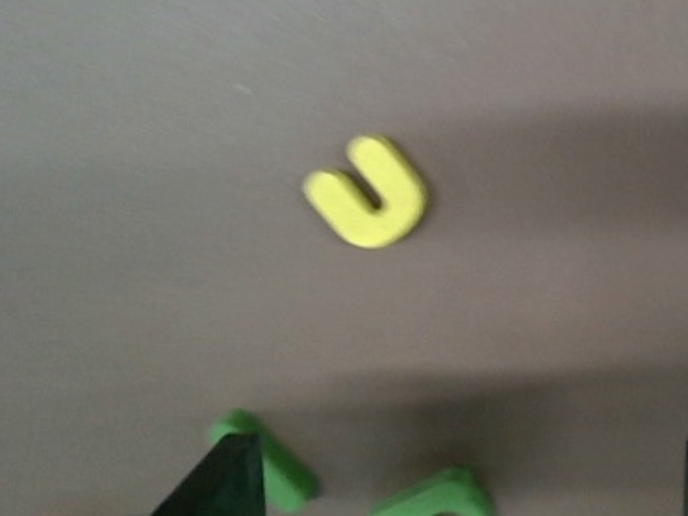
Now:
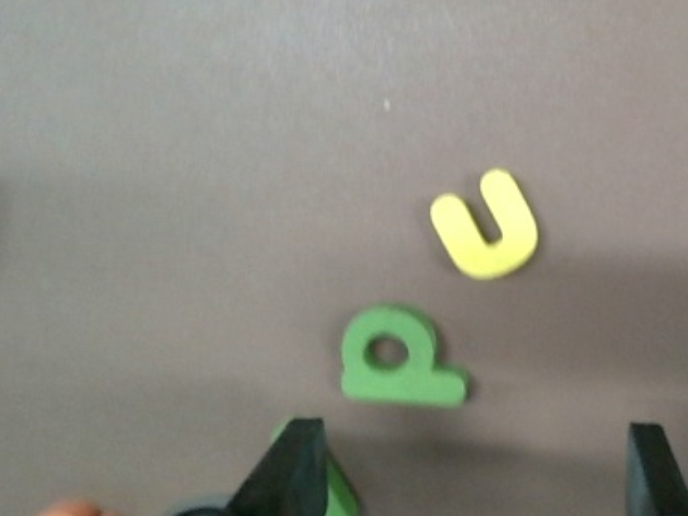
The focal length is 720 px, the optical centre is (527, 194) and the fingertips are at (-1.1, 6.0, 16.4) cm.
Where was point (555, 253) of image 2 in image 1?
[446, 206]
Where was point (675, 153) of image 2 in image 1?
[551, 81]
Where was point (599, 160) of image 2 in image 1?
[472, 104]
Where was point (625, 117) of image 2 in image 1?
[491, 54]
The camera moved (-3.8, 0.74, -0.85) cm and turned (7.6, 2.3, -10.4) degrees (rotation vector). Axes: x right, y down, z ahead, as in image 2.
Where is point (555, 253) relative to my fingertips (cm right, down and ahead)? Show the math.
In image 1: (446, 206)
Lens distortion: small
With the camera's turn undone = (446, 206) rotated by (-7.6, -2.3, 10.4) degrees = (406, 284)
Disparity in x = 406 - 555 = -149 px
Pixels from centre = 406 - 527 = -121 px
Depth = (focal length * move right - pixels from centre * move ahead) / disparity = (720 * (-3.8) - (-121) * (-0.85)) / (-149) = (-2736 - 102.85) / (-149) = -2838.85 / (-149) = 19.1 cm
Right of the camera = (x - centre x) * depth / focal length = (555 - 527) * 19.1 / 720 = 0.7 cm
Down from the camera = (y - centre y) * depth / focal length = (253 - 194) * 19.1 / 720 = 1.6 cm
From the fingertips = (right, down, depth) - fingertips = (0.7, 1.6, 19.1) - (-1.1, 6.0, 16.4) = (1.8, -4.4, 2.7) cm
Would the fingertips close on that exact spot? no
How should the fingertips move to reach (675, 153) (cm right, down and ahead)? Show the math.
In image 1: (551, 81)
Lens distortion: small
With the camera's turn undone = (551, 81) rotated by (-7.6, -2.3, 10.4) degrees = (533, 180)
Disparity in x = 533 - 675 = -142 px
Pixels from centre = 533 - 527 = 6 px
Depth = (focal length * move right - pixels from centre * move ahead) / disparity = (720 * (-3.8) - 6 * (-0.85)) / (-142) = (-2736 - (-5.1)) / (-142) = -2730.9 / (-142) = 19.2 cm
Right of the camera = (x - centre x) * depth / focal length = (675 - 527) * 19.2 / 720 = 3.9 cm
Down from the camera = (y - centre y) * depth / focal length = (153 - 194) * 19.2 / 720 = -1.1 cm
From the fingertips = (right, down, depth) - fingertips = (3.9, -1.1, 19.2) - (-1.1, 6.0, 16.4) = (5.0, -7.1, 2.8) cm
Would the fingertips close on that exact spot? no
